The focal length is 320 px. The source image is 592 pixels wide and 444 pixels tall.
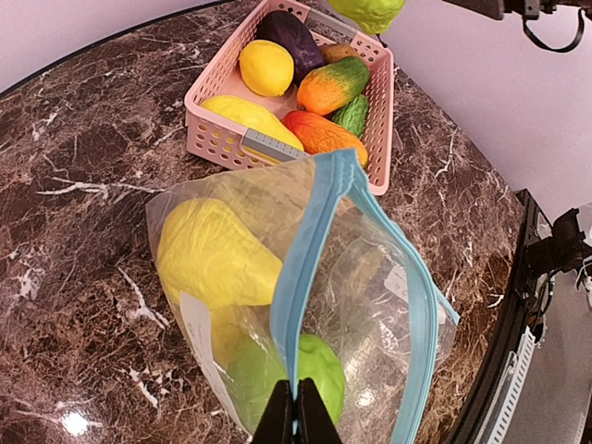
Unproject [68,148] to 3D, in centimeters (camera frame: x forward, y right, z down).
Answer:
(28.1, -23.7, -8.1)

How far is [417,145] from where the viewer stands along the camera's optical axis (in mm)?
485

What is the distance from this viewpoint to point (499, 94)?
0.519m

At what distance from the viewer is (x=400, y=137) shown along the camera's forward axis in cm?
47.4

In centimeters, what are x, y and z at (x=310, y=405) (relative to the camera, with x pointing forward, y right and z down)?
(7.4, 0.6, 4.8)

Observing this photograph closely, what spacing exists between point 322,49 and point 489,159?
0.472m

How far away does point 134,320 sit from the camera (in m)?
0.249

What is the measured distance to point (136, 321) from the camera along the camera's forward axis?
0.818 ft

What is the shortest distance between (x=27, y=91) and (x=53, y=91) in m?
0.040

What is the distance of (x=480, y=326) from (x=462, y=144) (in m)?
0.350

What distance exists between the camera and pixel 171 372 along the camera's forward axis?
24.3 centimetres

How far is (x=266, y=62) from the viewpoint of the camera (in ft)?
1.165

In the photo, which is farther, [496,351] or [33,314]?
[496,351]

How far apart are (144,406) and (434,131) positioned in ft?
1.942

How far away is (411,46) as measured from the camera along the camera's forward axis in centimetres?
56.6

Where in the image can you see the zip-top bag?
(370, 278)

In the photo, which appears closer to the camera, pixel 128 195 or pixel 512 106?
pixel 128 195

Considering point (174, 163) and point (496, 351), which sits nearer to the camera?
point (174, 163)
